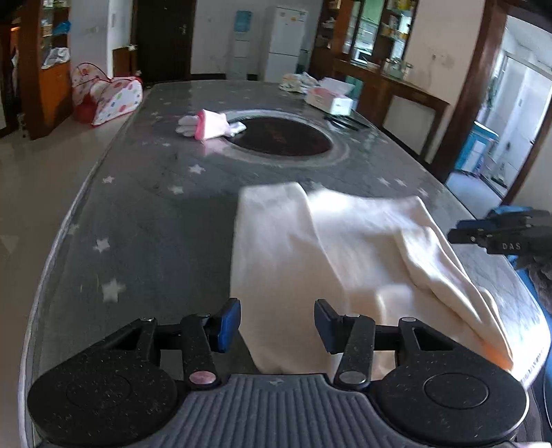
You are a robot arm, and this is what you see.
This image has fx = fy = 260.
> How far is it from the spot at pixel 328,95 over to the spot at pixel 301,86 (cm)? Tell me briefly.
Close to 23.7 cm.
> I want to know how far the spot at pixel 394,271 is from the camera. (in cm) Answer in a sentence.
The camera is 26.6 cm from the spot at pixel 394,271.
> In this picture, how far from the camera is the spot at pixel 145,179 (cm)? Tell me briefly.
33.1 cm, roughly.
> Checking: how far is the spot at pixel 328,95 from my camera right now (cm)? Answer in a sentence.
It's about 65.1 cm away.
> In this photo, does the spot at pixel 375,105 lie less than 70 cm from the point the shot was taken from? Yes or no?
No.
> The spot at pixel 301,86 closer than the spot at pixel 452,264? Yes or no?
No.
